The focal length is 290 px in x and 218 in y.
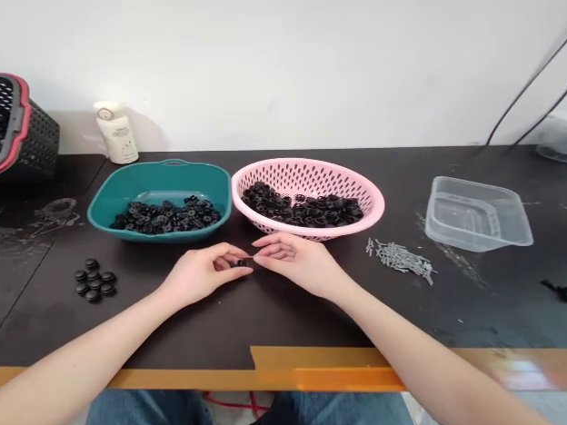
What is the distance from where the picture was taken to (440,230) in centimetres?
55.5

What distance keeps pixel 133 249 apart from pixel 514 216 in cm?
61.0

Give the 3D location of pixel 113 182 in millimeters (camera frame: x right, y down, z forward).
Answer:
(-293, -66, 445)

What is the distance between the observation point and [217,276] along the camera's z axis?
14.46 inches

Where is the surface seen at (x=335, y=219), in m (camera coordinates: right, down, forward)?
(0.073, 0.012, 0.478)

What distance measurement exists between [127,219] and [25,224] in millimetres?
198

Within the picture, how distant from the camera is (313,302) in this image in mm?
420

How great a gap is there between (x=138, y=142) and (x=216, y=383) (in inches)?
24.24

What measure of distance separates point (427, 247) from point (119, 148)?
62.6cm

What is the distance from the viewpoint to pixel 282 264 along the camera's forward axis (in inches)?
15.07

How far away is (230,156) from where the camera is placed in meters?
0.70

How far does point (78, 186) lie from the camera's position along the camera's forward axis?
52.6 centimetres

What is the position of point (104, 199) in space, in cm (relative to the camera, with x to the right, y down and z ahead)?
(-28.2, -2.5, 40.7)

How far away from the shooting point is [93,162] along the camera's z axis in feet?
1.92

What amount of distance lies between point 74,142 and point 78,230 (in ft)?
1.02

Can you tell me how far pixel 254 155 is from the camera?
716 millimetres

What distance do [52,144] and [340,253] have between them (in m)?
0.62

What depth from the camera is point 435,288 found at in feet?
1.56
